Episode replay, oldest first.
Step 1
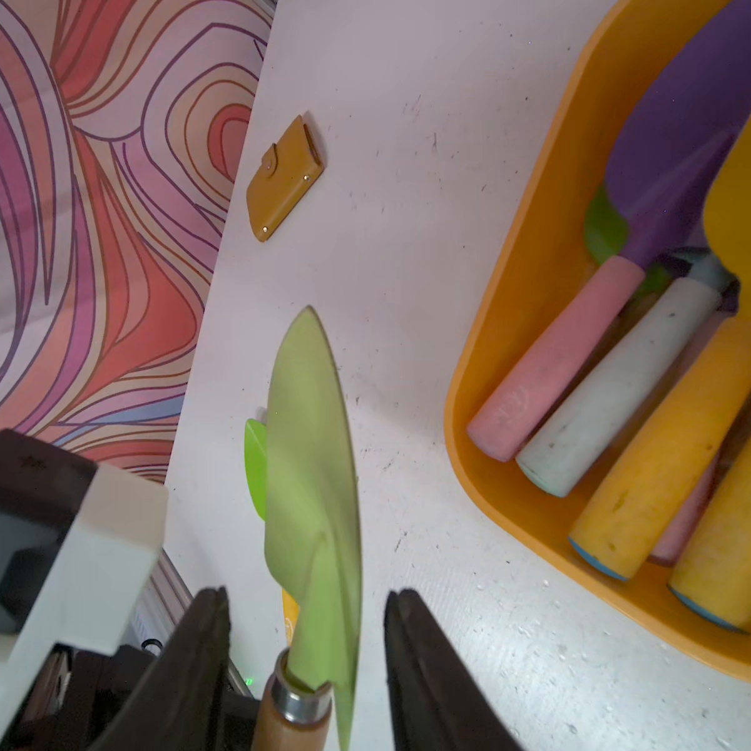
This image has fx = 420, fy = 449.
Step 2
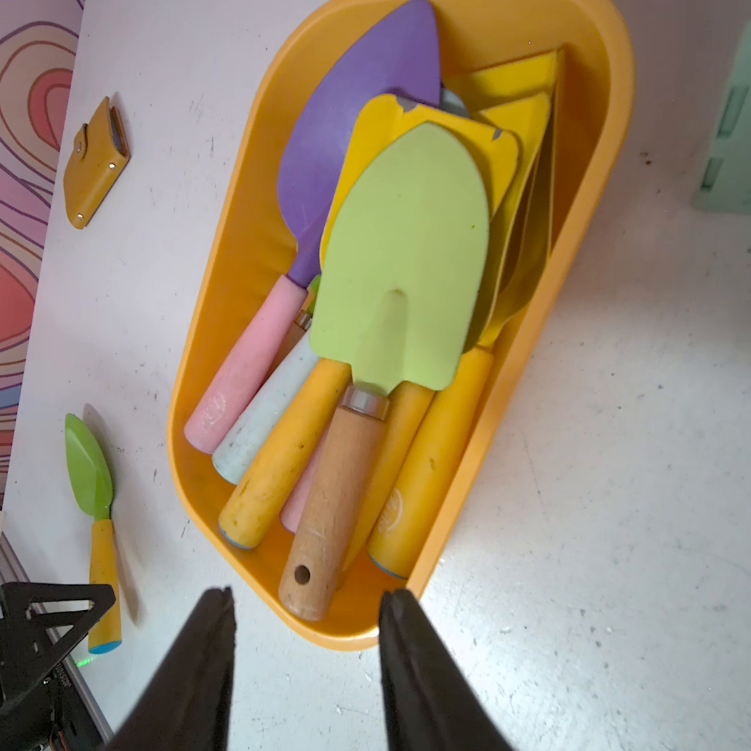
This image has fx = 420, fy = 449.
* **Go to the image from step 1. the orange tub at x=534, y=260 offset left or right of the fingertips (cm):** right: 11.4
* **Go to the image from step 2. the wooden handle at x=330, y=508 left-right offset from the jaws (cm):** right: 0.5
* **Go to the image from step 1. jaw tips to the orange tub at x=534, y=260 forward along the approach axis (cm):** 16.2
